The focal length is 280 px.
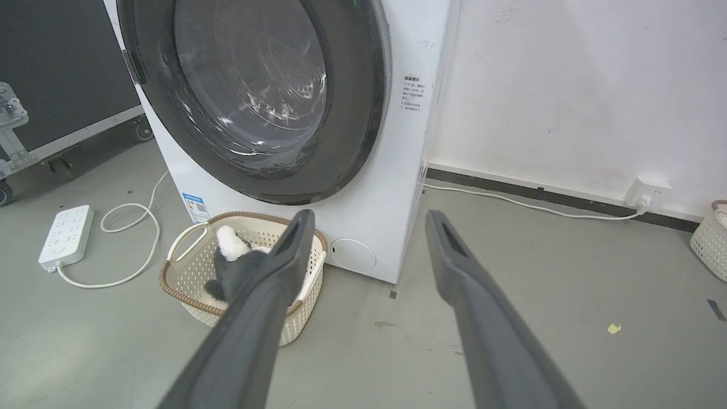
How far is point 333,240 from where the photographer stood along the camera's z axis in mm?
631

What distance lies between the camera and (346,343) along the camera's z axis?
1.894ft

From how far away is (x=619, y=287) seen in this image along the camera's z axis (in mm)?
697

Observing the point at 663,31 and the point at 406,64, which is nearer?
the point at 406,64

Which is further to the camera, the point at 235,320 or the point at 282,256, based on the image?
the point at 282,256

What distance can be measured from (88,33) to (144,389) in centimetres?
115.6

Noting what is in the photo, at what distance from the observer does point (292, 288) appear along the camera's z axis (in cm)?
8.6

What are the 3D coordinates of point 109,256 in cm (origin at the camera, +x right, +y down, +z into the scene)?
(-68.2, 15.0, 73.0)

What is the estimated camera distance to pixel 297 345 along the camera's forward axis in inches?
22.49

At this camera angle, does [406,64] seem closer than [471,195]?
Yes

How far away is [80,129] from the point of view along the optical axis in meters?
0.962

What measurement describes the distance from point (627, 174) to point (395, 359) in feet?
2.963

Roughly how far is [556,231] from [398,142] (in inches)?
28.16

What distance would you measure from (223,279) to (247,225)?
0.133 meters

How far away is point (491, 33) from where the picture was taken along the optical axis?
749 millimetres

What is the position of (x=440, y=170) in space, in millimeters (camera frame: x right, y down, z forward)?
(289, -113, 1032)

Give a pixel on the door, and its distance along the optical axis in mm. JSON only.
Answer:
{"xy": [363, 102], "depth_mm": 376}

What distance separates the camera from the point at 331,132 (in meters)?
0.426
